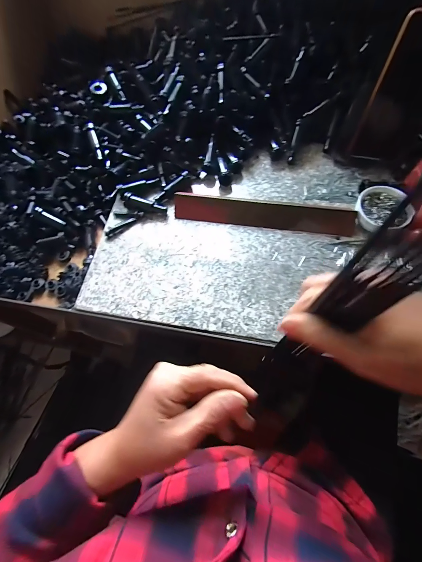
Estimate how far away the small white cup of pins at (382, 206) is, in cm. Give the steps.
Endpoints: (355, 209), (415, 209)
Real size ≈ 8.6 cm
Apparent size = 415 − 355 = 60 px
Focal length ≈ 270 px
Distance = focal length × real size ÷ apparent size = 270 × 8.6 ÷ 60 = 38.7 cm
